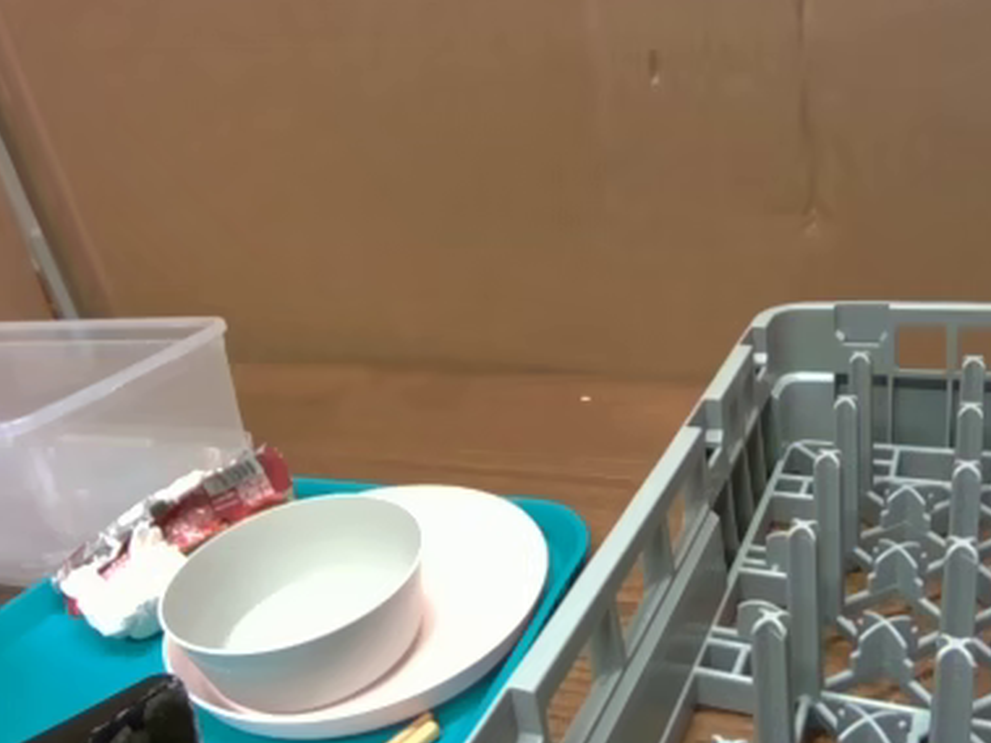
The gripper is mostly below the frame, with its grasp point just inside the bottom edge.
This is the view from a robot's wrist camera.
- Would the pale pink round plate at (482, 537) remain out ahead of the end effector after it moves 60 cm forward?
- Nope
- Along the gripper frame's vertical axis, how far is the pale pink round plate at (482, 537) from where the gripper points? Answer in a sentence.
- For the arm to point straight at the pale pink round plate at (482, 537), its up/down shift in the tool frame is 17.9 cm down.
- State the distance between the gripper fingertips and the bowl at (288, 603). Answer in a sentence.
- Distance from the claw tips to the bowl at (288, 603) is estimated at 37.8 cm.
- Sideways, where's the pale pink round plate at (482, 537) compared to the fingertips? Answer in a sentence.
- Centering the tool tip on the pale pink round plate at (482, 537) calls for a sideways translation of 6.5 cm to the left.
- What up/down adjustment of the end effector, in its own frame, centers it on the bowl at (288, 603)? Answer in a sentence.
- In the gripper frame, the vertical correction needed to align with the bowl at (288, 603) is 19.6 cm down.
